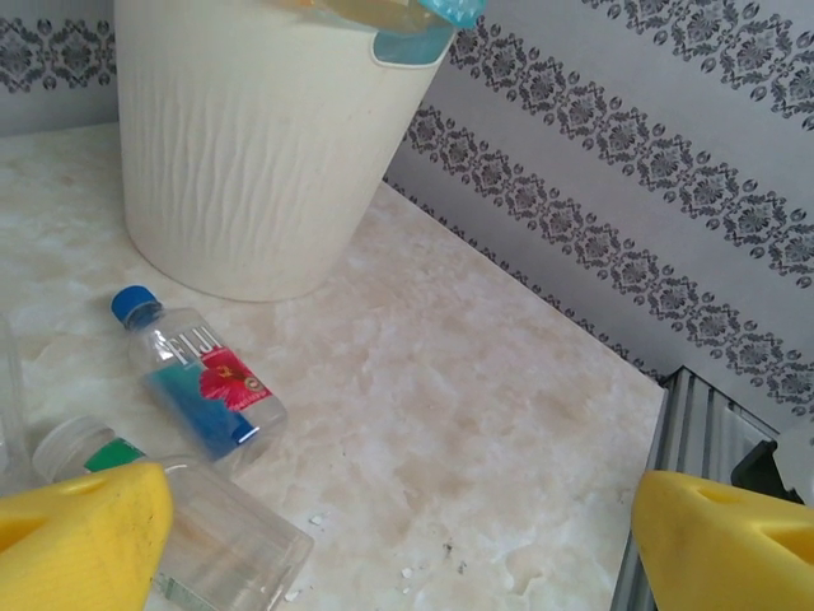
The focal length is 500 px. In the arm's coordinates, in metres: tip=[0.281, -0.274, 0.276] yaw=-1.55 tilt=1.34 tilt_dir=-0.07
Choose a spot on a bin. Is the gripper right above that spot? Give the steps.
Bin: pixel (267, 111)
Going straight down, the gripper lands: below the picture
Error right in the picture ≈ -0.073 m
Error up in the picture ≈ 0.285 m
Picture right, in the arm's axes = (cos(yaw), sin(yaw)) = (cos(-1.55), sin(-1.55)) = (0.021, -1.000)
Picture up, in the arm's axes = (-sin(yaw), cos(yaw)) = (1.000, 0.021)
Move = error right * picture right + error up * picture up = -0.073 * (0.021, -1.000) + 0.285 * (1.000, 0.021) = (0.283, 0.079) m
Goal = tip + move = (0.281, -0.274) + (0.283, 0.079) = (0.564, -0.195) m
Distance to move = sqrt(0.283^2 + 0.079^2) = 0.294 m
Lined up (within 0.02 m)? 0.294 >= 0.02, so no
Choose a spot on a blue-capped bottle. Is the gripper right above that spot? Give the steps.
Blue-capped bottle: pixel (235, 419)
Going straight down, the gripper lands: below the picture
Error right in the picture ≈ -0.033 m
Error up in the picture ≈ 0.150 m
Picture right, in the arm's axes = (cos(yaw), sin(yaw)) = (cos(-1.55), sin(-1.55)) = (0.021, -1.000)
Picture up, in the arm's axes = (-sin(yaw), cos(yaw)) = (1.000, 0.021)
Move = error right * picture right + error up * picture up = -0.033 * (0.021, -1.000) + 0.150 * (1.000, 0.021) = (0.149, 0.036) m
Goal = tip + move = (0.281, -0.274) + (0.149, 0.036) = (0.430, -0.238) m
Distance to move = sqrt(0.149^2 + 0.036^2) = 0.153 m
Lined up (within 0.02 m)? 0.153 >= 0.02, so no
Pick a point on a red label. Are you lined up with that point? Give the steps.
Red label: pixel (227, 381)
Going straight down, the gripper lands: below the picture
Error right in the picture ≈ -0.045 m
Error up in the picture ≈ 0.173 m
Picture right, in the arm's axes = (cos(yaw), sin(yaw)) = (cos(-1.55), sin(-1.55)) = (0.021, -1.000)
Picture up, in the arm's axes = (-sin(yaw), cos(yaw)) = (1.000, 0.021)
Move = error right * picture right + error up * picture up = -0.045 * (0.021, -1.000) + 0.173 * (1.000, 0.021) = (0.172, 0.049) m
Goal = tip + move = (0.281, -0.274) + (0.172, 0.049) = (0.453, -0.225) m
Distance to move = sqrt(0.172^2 + 0.049^2) = 0.179 m
Lined up (within 0.02 m)? 0.179 >= 0.02, so no
